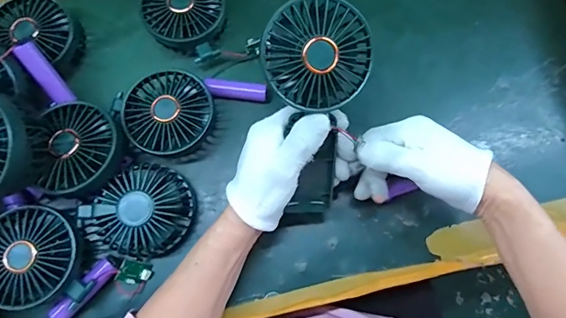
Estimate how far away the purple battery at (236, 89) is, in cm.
44.4
